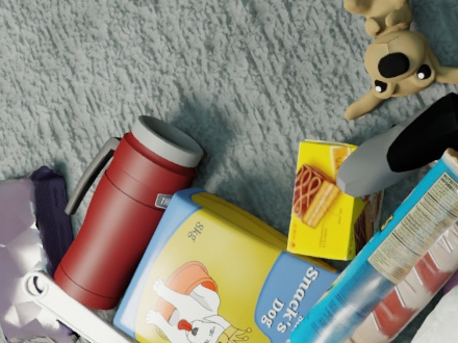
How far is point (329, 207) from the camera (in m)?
0.874
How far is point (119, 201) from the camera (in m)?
0.969
